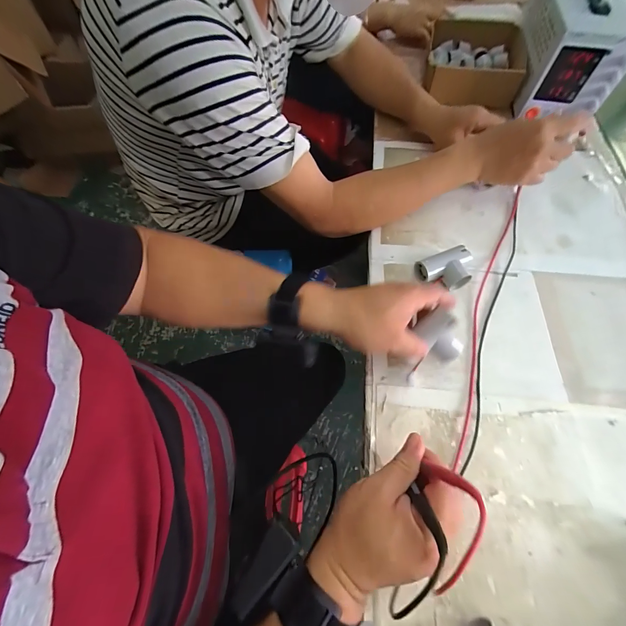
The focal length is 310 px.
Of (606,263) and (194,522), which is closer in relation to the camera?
(194,522)

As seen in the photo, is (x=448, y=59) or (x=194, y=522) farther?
(x=448, y=59)

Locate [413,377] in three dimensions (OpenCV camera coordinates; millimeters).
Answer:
(124, 80, 385)

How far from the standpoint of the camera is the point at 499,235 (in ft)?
1.596

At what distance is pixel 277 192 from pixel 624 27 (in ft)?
2.071

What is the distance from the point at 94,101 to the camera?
1404 millimetres

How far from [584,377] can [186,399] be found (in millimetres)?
476

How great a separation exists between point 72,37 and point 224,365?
2285mm

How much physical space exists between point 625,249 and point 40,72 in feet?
7.202

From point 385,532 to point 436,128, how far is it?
637mm

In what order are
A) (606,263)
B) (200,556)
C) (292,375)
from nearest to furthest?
(200,556) < (606,263) < (292,375)

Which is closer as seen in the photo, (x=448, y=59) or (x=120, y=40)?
(x=120, y=40)

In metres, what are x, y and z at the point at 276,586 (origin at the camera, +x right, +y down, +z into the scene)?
(-0.029, 0.218, 0.248)

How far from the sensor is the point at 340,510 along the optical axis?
10.71 inches

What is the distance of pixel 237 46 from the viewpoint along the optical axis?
365 millimetres

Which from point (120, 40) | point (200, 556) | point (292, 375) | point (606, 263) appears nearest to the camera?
point (200, 556)

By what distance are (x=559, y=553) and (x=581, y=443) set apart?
4.57 inches

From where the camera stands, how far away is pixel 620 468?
1.103 feet

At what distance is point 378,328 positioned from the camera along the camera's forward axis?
0.321m

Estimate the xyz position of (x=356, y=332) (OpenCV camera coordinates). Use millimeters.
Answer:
(46, 21, 330)

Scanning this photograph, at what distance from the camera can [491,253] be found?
1.549ft

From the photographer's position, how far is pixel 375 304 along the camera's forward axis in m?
0.318

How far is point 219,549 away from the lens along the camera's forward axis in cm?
29.8
